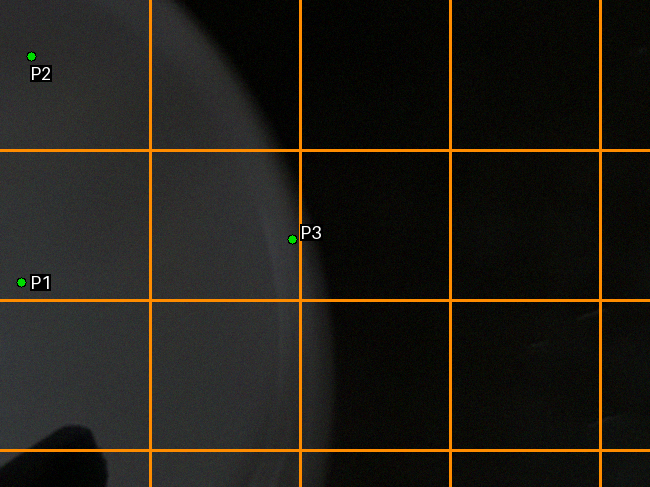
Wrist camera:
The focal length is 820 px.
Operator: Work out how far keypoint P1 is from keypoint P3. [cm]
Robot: Approximately 7.0 centimeters
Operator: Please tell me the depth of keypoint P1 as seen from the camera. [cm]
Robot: Approximately 19.8 centimeters
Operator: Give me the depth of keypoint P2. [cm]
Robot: Approximately 18.5 centimeters
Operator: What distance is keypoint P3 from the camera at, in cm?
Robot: Approximately 17.2 centimeters
